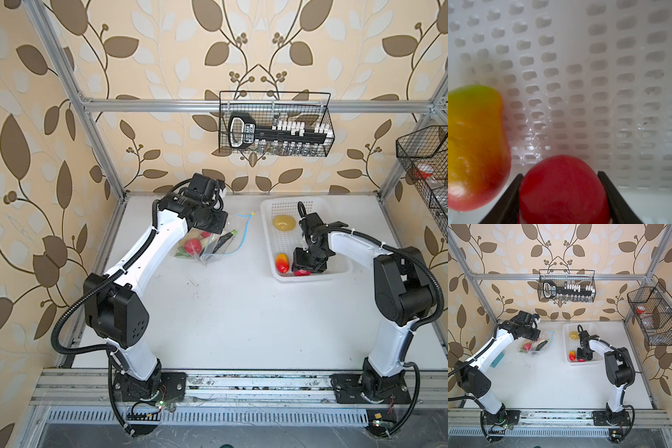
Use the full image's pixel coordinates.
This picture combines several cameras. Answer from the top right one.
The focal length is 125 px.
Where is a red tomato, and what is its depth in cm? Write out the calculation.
Position in the image: (562, 190)
Edges: (519, 189), (604, 189)
Size in the image = 604 - 519 = 85 px
True size ≈ 4.7 cm
Distance = focal length × true size / size in the image = 125 × 4.7 / 85 = 6.9 cm
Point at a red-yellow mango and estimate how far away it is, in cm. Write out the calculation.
Position in the image: (462, 147)
Edges: (454, 90), (473, 209)
Size in the image = √((473 - 454)² + (209 - 90)²) = 121 px
True size ≈ 7.3 cm
Distance = focal length × true size / size in the image = 125 × 7.3 / 121 = 7.5 cm
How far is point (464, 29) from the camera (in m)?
0.087
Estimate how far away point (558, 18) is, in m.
0.076
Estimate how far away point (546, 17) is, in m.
0.077
